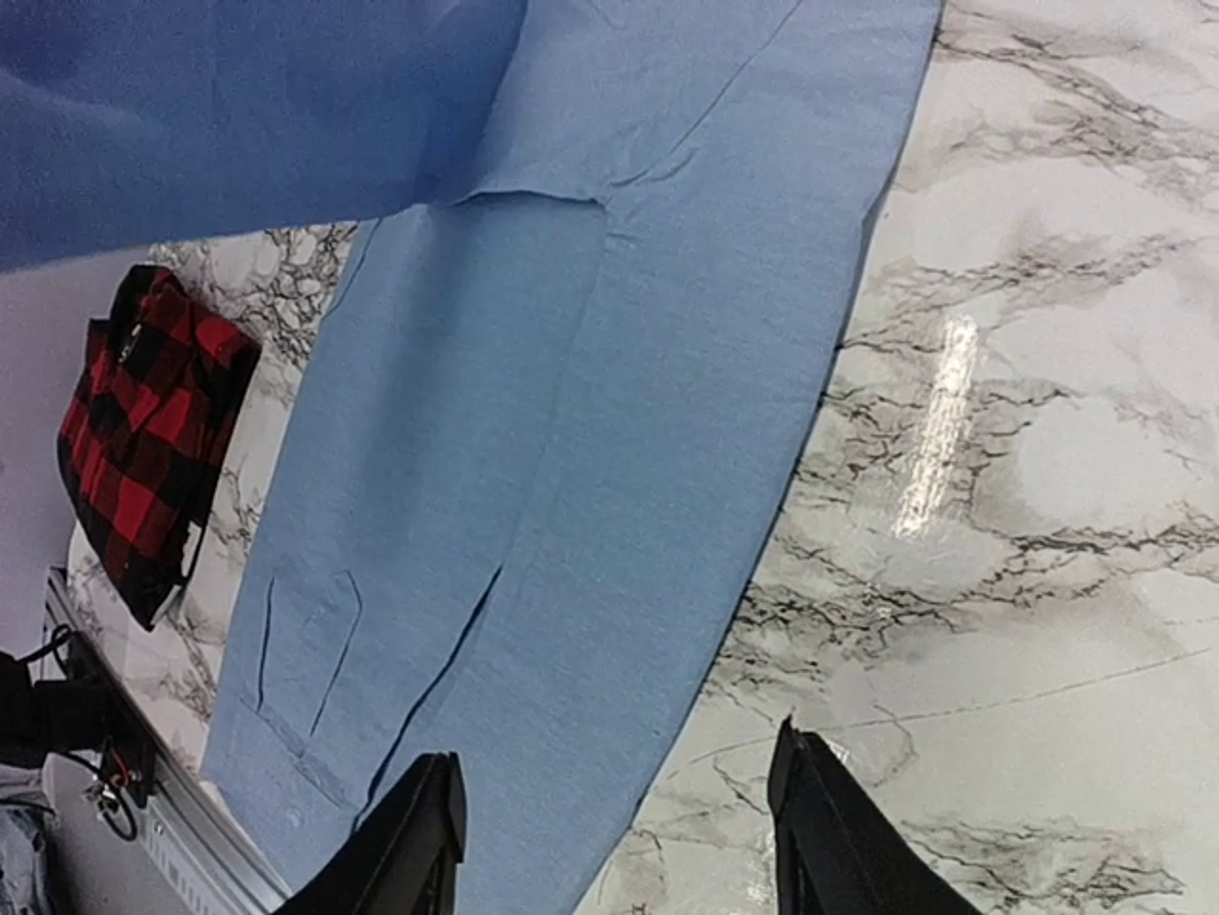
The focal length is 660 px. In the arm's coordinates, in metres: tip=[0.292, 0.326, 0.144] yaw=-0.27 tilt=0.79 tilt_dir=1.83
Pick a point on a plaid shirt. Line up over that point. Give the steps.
Plaid shirt: pixel (149, 420)
Going straight down, the gripper lands at: (774, 676)
Error right in the image ~ -0.394 m
Error up in the image ~ 0.135 m
Image right, in the arm's axes = (cos(yaw), sin(yaw)) = (cos(-0.27), sin(-0.27)) = (0.964, -0.267)
Image up, in the arm's axes = (-sin(yaw), cos(yaw)) = (0.267, 0.964)
Move = error right * image right + error up * image up = -0.394 * (0.964, -0.267) + 0.135 * (0.267, 0.964) = (-0.344, 0.235) m
Goal = tip + move = (0.292, 0.326) + (-0.344, 0.235) = (-0.052, 0.561) m
Distance to move = sqrt((-0.344)**2 + 0.235**2) = 0.417 m
Lined up already (within 0.02 m)? 0.417 >= 0.02, so no
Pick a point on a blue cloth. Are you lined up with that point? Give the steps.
Blue cloth: pixel (564, 380)
Going straight down, the gripper lands at: (774, 676)
Error right in the image ~ -0.077 m
Error up in the image ~ 0.114 m
Image right, in the arm's axes = (cos(yaw), sin(yaw)) = (cos(-0.27), sin(-0.27)) = (0.964, -0.267)
Image up, in the arm's axes = (-sin(yaw), cos(yaw)) = (0.267, 0.964)
Move = error right * image right + error up * image up = -0.077 * (0.964, -0.267) + 0.114 * (0.267, 0.964) = (-0.044, 0.130) m
Goal = tip + move = (0.292, 0.326) + (-0.044, 0.130) = (0.248, 0.456) m
Distance to move = sqrt((-0.044)**2 + 0.130**2) = 0.137 m
Lined up (within 0.02 m)? 0.137 >= 0.02, so no
